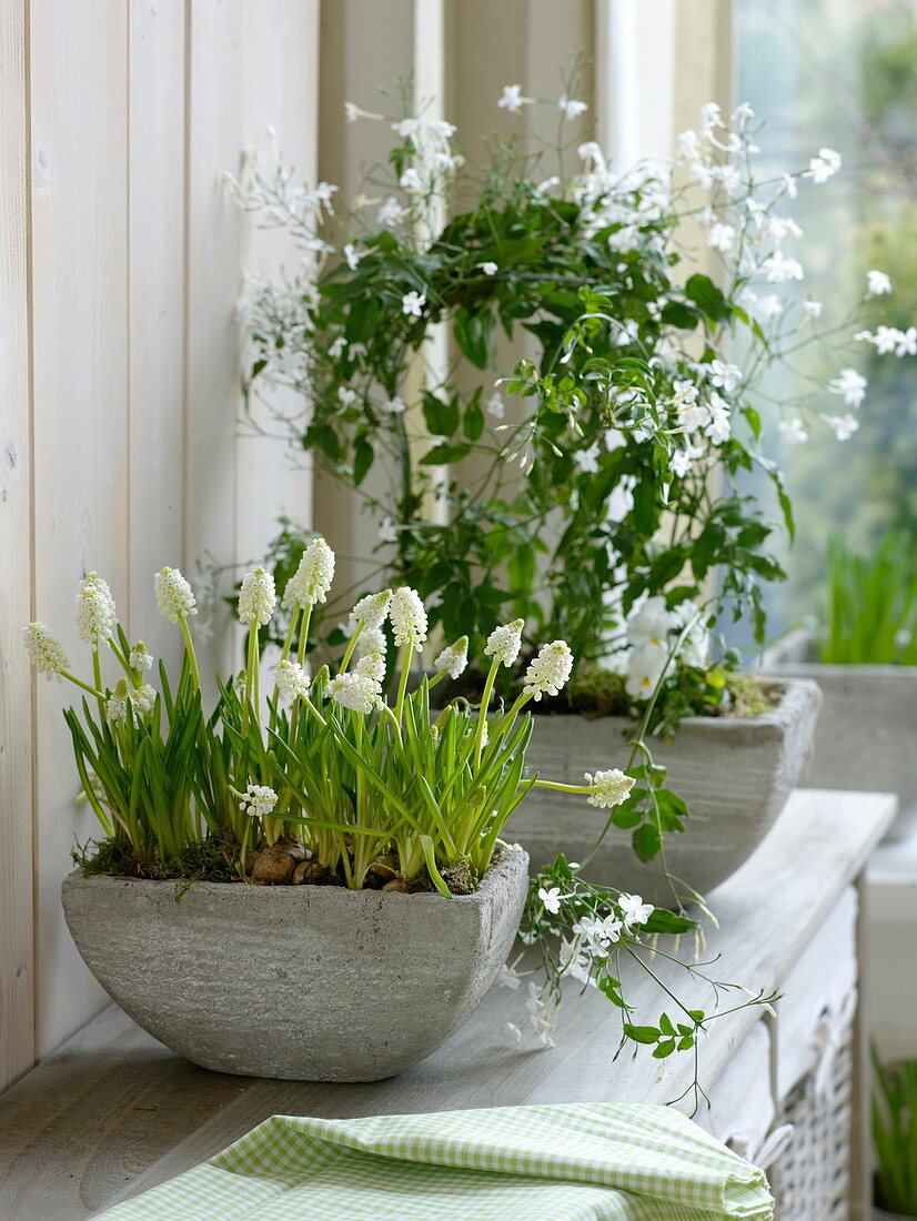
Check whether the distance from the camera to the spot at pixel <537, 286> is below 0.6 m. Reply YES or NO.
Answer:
NO
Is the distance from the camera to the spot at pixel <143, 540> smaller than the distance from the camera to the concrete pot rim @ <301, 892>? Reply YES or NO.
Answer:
NO
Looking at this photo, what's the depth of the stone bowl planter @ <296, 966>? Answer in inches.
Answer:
45.1 in
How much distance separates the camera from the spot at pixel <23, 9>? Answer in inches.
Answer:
46.9 in
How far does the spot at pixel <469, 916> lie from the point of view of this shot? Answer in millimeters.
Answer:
1130 mm
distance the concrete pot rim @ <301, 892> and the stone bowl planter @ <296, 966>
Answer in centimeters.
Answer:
4.0 cm
